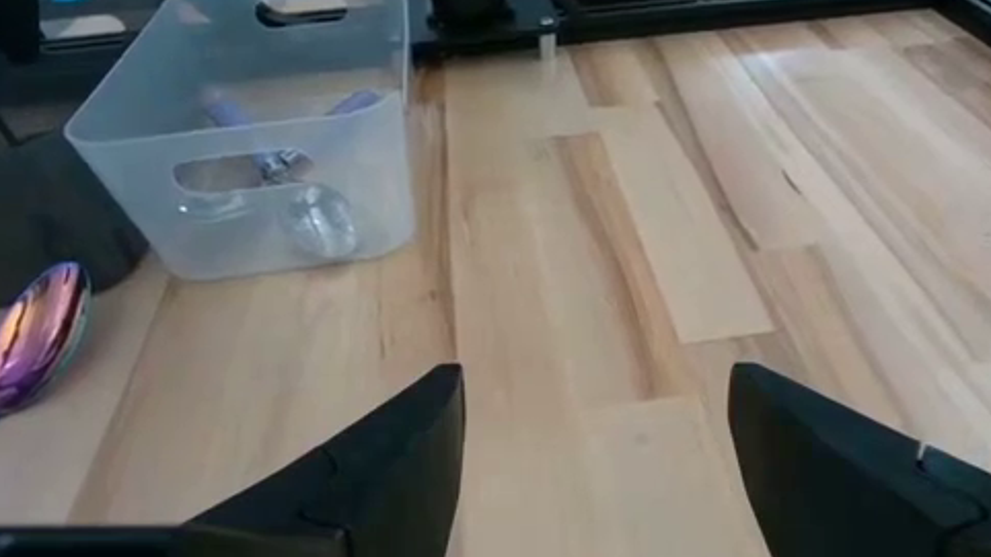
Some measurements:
[request] Left or right: where is the iridescent spoon seen at <35, 340> relative to the jaws?
[reply] Left, as far as I can tell.
[request] Along the approach direction, how far must the gripper still advance to reach the iridescent spoon seen at <35, 340>?
[reply] About 0.149 meters along the axis.
